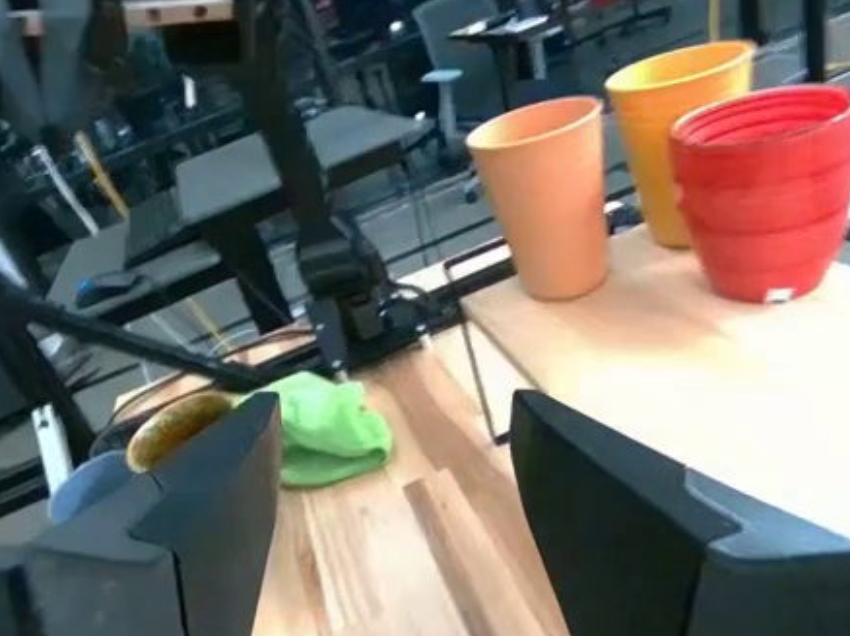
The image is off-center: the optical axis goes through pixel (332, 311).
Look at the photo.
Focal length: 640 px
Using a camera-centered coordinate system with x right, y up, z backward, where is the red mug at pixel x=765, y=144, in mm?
(218, 85, -326)
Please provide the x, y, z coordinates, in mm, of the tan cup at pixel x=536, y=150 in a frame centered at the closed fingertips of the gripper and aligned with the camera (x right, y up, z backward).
(108, 117, -282)
